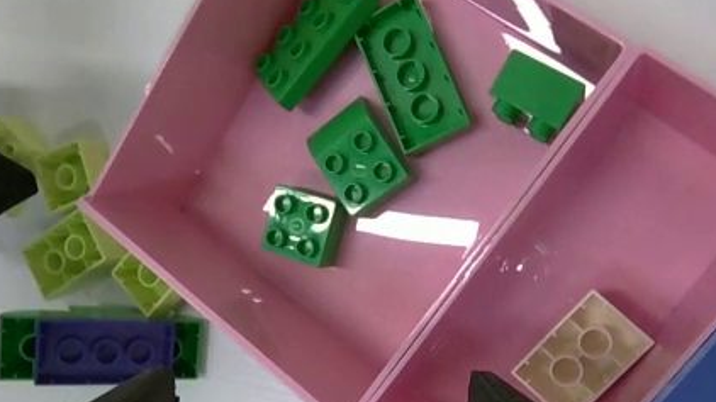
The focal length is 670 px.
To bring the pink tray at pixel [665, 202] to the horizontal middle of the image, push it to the left.
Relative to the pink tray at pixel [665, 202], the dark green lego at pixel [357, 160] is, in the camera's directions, 127 mm to the left, 22 mm up and 22 mm forward.
